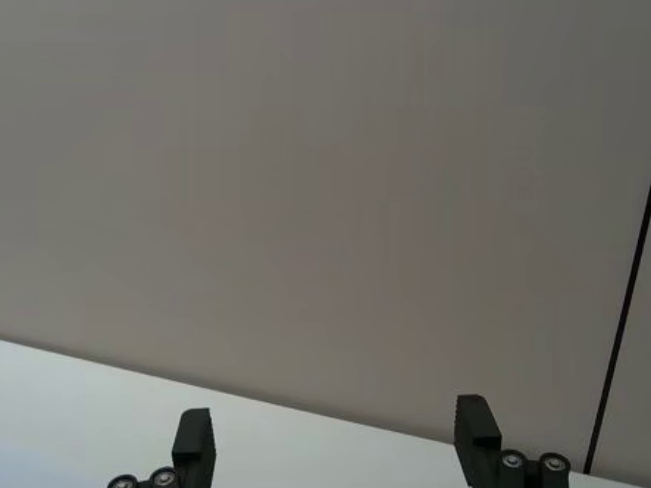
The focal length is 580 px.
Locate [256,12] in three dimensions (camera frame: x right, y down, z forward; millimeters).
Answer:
(-52, -174, 443)

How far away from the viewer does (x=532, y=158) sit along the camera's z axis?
1.352ft

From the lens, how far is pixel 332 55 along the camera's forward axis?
0.43m

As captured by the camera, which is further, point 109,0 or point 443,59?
point 109,0

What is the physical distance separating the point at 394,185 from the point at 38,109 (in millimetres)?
327

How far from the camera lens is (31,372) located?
541mm

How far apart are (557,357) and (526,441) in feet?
0.26

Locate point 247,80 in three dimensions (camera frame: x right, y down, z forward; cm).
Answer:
(-6.1, -12.8, 45.7)

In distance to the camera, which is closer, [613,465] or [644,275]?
[644,275]

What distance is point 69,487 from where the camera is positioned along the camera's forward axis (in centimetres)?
40.6

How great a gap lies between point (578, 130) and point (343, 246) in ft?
0.63

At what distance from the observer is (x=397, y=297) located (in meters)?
0.47

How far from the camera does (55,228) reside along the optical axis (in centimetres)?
54.8

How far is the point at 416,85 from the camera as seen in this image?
1.388 ft

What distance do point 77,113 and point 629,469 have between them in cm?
54.7

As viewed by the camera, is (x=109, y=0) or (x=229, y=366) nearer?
(x=109, y=0)

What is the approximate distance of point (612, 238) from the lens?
0.41 meters

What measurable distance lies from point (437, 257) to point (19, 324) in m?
0.43

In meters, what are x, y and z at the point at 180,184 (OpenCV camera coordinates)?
(-0.125, -0.051, 0.497)

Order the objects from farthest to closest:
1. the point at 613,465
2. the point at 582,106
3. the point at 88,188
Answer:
the point at 88,188 → the point at 613,465 → the point at 582,106

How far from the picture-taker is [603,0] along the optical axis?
1.222ft

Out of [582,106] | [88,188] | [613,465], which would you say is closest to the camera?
[582,106]

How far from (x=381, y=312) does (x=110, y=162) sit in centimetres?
27.0
